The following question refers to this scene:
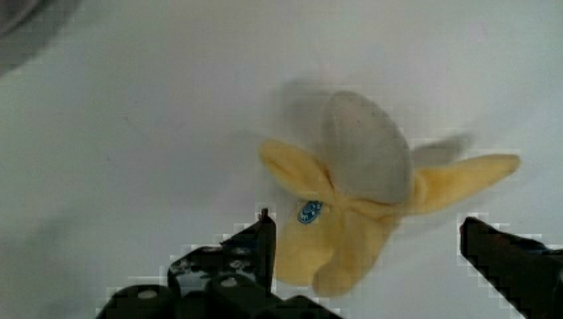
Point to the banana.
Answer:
(345,200)

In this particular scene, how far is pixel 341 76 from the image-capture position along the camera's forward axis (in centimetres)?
22.0

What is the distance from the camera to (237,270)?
0.363 ft

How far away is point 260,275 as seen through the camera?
115 mm

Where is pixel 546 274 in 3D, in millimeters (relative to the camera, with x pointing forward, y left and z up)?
(116, -73, -34)

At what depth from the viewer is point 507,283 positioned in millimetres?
137

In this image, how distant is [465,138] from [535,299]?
11.6 cm

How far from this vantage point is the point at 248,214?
22.4 centimetres

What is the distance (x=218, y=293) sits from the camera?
0.097 m

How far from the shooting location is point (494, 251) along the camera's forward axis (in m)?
0.145

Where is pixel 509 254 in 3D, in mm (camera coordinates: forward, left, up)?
(135, -73, -33)

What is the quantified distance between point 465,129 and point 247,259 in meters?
0.157

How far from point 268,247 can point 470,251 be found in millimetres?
80

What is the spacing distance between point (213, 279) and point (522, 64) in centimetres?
20.4

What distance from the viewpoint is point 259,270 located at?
4.50 inches
